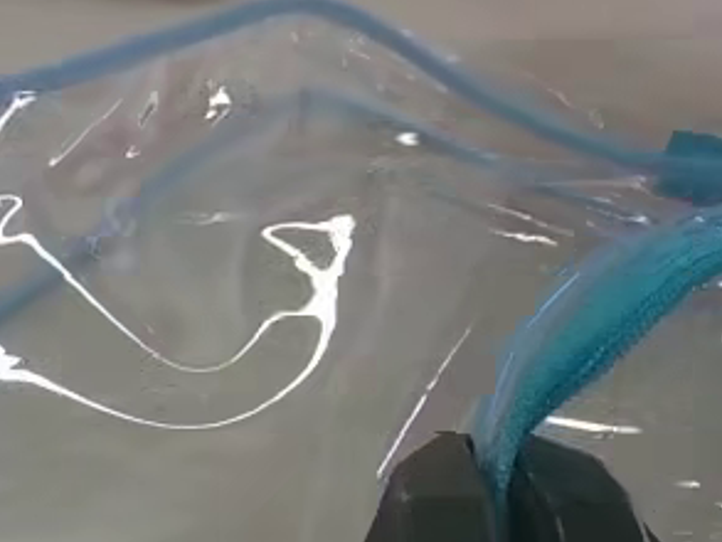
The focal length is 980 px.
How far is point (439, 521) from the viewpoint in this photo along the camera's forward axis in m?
0.07

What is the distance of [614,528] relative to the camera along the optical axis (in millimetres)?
71

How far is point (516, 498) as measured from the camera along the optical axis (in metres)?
0.08

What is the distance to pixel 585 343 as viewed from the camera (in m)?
0.10

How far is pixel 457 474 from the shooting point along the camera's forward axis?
0.08 metres
